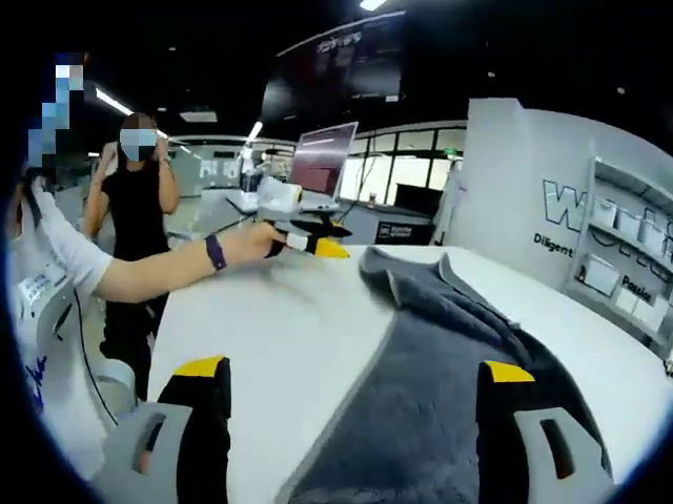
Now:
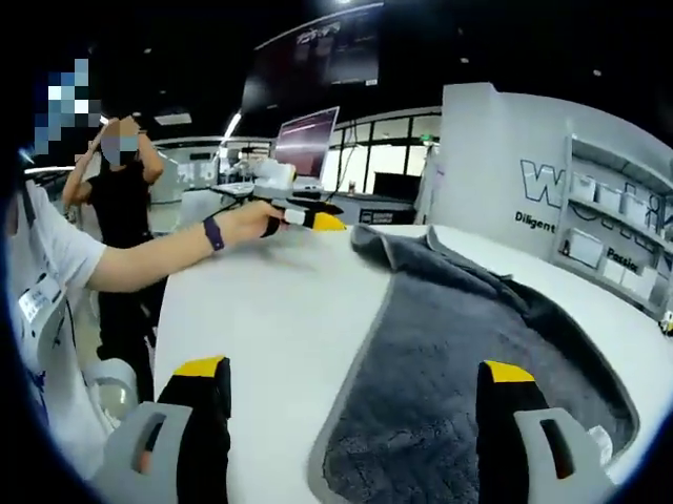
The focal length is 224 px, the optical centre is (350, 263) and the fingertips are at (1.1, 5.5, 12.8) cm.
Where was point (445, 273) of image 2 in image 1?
[450, 316]
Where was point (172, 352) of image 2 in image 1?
[168, 367]
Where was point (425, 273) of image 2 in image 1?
[430, 314]
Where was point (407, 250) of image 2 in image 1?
[413, 288]
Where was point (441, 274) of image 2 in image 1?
[446, 317]
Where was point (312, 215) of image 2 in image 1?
[315, 241]
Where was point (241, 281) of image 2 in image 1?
[238, 307]
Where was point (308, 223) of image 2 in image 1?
[310, 248]
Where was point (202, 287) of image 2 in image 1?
[202, 306]
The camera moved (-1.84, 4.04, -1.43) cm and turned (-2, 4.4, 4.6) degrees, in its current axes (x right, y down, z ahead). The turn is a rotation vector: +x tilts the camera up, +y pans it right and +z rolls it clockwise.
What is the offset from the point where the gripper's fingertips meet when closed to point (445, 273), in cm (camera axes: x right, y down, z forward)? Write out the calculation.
Match in image 1: (450, 316)
Lens distortion: too large to triangulate
Depth by eye ~ 34.5 cm
Right of the camera ~ 15.6 cm
Down from the camera ~ 1.7 cm
From the fingertips = (right, down, depth) - fingertips = (15.6, 1.7, 34.5) - (1.1, 5.5, 12.8) = (14.5, -3.8, 21.7) cm
Would the fingertips close on that exact spot? no
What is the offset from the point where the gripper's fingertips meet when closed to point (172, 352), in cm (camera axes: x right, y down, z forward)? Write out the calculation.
Match in image 1: (168, 367)
Lens distortion: too large to triangulate
Depth by eye ~ 14.7 cm
Right of the camera ~ -16.6 cm
Down from the camera ~ 8.3 cm
From the fingertips = (right, down, depth) - fingertips = (-16.6, 8.3, 14.7) - (1.1, 5.5, 12.8) = (-17.7, 2.8, 1.9) cm
Would the fingertips close on that exact spot? no
